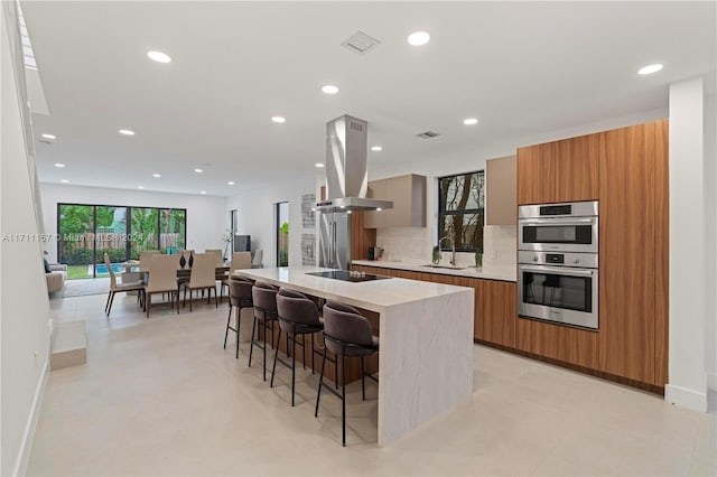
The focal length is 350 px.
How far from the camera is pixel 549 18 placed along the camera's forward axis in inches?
81.1

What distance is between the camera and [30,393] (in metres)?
2.38

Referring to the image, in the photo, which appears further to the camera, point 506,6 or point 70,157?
point 70,157

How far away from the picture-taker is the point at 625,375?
312 centimetres

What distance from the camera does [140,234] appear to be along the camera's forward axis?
10.9 metres

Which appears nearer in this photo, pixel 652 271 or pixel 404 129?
pixel 652 271

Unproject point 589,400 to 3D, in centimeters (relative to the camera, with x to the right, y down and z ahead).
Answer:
(189, 133, 287)

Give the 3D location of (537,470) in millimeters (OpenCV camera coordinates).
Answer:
(1017, 1323, 1995)

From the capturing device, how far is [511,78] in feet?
9.32

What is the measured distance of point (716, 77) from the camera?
276 cm

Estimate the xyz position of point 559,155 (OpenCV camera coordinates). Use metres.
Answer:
(2.02, -0.84, 3.52)

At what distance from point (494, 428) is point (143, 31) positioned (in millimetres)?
3512

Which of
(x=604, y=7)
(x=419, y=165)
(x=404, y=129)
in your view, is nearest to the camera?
(x=604, y=7)

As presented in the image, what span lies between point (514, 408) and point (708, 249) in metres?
2.28

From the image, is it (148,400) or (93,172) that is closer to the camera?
(148,400)

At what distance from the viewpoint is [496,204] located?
439cm

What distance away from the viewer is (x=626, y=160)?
3100 millimetres

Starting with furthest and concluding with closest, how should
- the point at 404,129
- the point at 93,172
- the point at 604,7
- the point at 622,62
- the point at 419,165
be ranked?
the point at 93,172, the point at 419,165, the point at 404,129, the point at 622,62, the point at 604,7

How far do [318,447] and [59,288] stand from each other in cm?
781

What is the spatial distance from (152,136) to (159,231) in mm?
7695

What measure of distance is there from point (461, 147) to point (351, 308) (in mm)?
3480

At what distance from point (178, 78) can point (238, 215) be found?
28.8 feet

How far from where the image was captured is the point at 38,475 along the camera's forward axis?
193 cm
